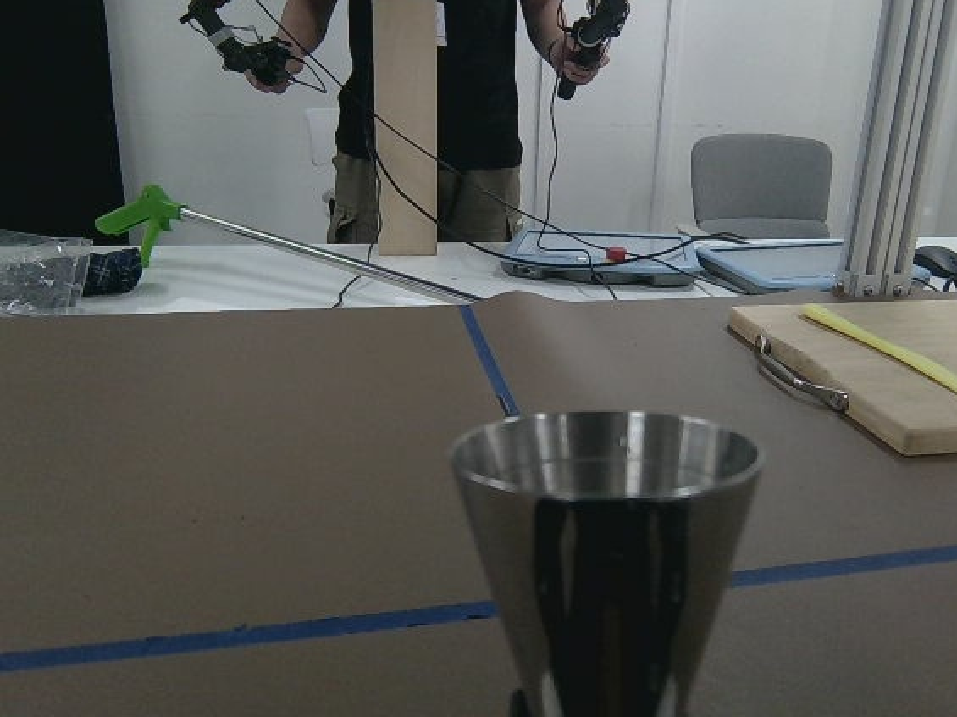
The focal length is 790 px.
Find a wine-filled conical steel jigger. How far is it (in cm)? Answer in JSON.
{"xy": [615, 577], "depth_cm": 17.1}
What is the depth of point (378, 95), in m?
1.204
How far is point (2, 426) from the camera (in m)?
0.445
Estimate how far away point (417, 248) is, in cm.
128.1
